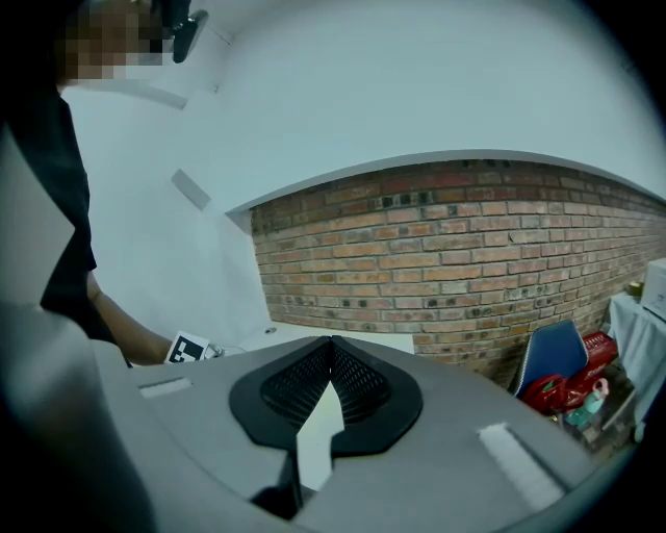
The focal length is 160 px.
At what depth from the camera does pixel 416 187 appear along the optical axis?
0.514 metres

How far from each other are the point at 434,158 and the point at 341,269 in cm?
54.4

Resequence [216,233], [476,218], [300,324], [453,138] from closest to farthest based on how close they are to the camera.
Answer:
[453,138]
[476,218]
[216,233]
[300,324]

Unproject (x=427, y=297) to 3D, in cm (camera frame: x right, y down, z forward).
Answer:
(38.0, 13.8, 57.7)

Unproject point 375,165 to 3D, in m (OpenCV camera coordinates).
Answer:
(0.135, -0.318, 0.453)

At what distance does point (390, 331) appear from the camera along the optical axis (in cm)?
66.1

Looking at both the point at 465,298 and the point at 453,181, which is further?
the point at 465,298

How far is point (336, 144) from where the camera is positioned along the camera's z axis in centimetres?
44.0

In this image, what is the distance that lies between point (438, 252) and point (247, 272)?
3.072ft

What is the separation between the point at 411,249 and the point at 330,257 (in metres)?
0.341

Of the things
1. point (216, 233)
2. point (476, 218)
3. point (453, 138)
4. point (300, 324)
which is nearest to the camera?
point (453, 138)

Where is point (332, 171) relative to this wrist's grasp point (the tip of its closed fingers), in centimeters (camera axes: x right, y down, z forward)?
(0.5, -35.2, 36.2)

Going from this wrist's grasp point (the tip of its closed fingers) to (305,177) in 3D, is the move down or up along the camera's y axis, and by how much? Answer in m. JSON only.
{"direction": "up", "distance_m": 0.351}

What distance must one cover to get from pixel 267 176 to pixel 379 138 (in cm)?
43.0

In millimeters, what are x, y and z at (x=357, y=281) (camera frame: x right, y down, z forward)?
(105, 79, 673)

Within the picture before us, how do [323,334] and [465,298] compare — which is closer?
[465,298]

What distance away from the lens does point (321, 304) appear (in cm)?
76.3

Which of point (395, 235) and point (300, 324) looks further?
point (300, 324)

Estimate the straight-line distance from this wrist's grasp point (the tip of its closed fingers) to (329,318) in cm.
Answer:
69.1

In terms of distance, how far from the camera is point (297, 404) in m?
0.067

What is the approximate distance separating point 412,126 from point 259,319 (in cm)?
113.3

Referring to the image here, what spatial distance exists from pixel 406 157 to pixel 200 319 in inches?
43.17

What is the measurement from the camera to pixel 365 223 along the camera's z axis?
0.612 m

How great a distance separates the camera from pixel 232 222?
748mm

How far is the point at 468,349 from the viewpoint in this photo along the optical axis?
0.538 metres

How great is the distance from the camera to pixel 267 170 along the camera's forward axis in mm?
548

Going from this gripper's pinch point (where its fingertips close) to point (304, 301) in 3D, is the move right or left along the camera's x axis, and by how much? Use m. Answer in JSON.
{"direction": "left", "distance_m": 0.143}
